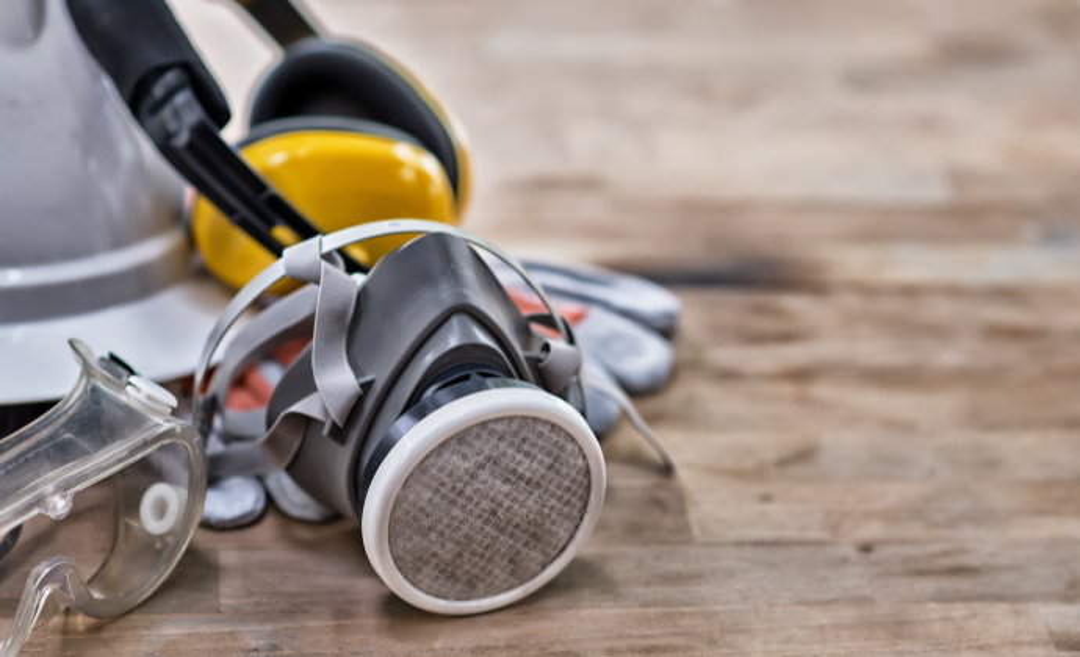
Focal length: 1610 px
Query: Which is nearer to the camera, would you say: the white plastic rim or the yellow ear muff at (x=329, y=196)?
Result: The white plastic rim.
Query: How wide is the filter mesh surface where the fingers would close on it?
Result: 7 cm.
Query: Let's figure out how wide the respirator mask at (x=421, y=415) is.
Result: 10 cm.
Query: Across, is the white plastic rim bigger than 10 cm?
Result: No.
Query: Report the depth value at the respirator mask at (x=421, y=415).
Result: 53 cm.
